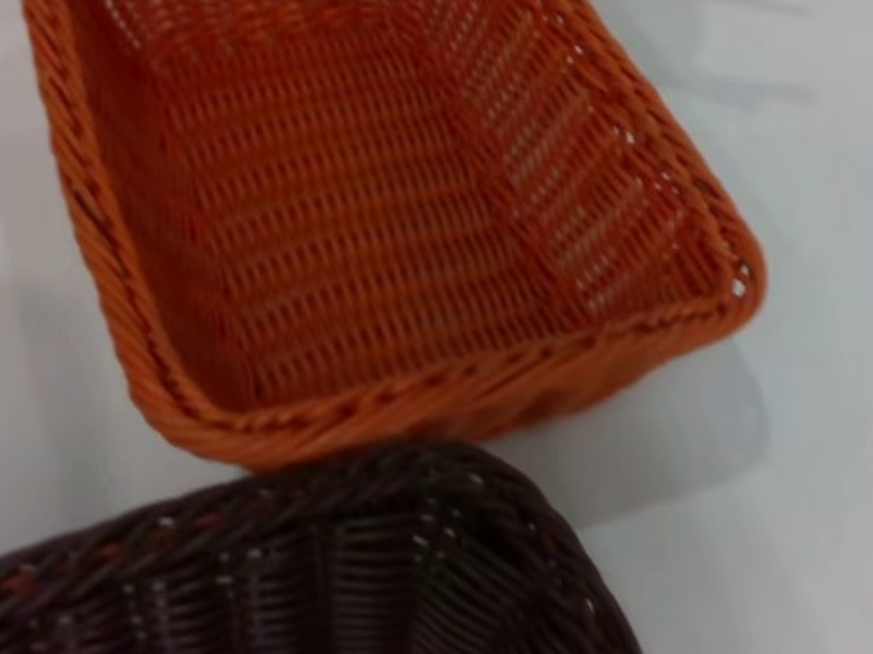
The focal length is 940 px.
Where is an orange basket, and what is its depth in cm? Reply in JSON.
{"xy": [385, 195], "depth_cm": 40.2}
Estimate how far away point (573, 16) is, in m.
0.37
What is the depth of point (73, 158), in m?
0.30
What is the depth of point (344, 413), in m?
0.25
